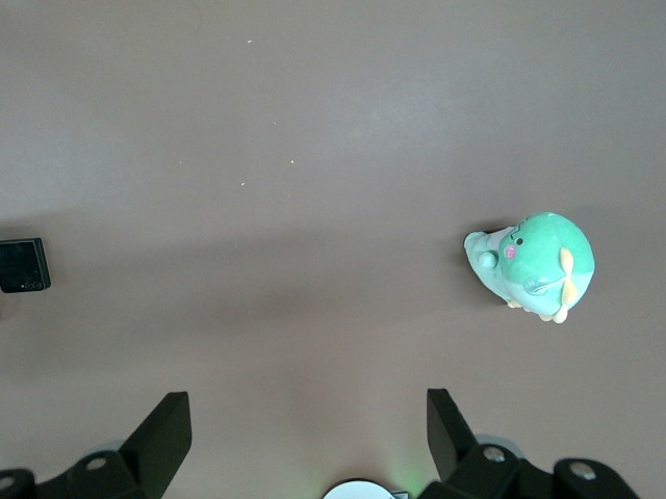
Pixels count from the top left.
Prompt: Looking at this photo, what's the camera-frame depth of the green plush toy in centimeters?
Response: approx. 45.9 centimetres

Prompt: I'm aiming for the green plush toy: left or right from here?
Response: right

